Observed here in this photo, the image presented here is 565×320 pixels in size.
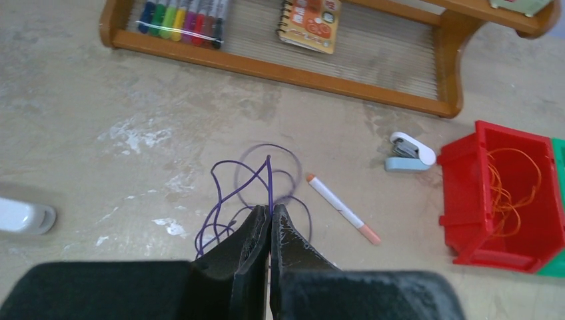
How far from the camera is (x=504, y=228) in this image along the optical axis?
416 mm

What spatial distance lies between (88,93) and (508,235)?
592mm

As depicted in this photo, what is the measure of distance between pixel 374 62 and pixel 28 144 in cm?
45.5

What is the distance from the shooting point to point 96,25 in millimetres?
363

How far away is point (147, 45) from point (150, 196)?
182mm

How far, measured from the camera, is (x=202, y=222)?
0.329m

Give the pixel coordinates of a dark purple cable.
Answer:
[250,180]

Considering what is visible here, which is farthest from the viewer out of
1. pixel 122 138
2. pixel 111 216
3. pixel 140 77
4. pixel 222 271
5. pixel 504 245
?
pixel 504 245

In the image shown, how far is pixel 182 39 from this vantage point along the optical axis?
1.162 feet

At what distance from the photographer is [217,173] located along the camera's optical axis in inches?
13.71

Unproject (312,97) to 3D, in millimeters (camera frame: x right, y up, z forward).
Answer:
(37, 93, 409)

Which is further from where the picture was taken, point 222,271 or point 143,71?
point 143,71

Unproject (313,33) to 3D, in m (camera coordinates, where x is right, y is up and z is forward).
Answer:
(0.038, 0.183, 0.404)

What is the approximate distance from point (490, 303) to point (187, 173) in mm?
435

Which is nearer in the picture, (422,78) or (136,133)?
(136,133)

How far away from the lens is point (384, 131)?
0.421 m

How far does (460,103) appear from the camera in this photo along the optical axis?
1.374 feet

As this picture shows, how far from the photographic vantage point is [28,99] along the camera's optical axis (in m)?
0.322
